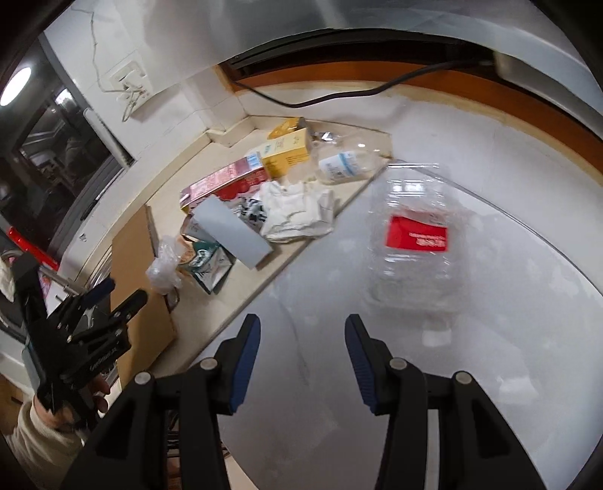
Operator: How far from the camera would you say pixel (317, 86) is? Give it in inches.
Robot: ~10.5 inches
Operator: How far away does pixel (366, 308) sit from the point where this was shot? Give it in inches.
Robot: ~8.0 inches
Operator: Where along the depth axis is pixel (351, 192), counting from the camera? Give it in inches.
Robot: ~11.1 inches
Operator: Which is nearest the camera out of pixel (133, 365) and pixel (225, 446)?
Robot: pixel (225, 446)
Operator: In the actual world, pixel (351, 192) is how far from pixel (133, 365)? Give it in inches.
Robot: ~15.8 inches
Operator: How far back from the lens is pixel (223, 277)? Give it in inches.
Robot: ~11.0 inches
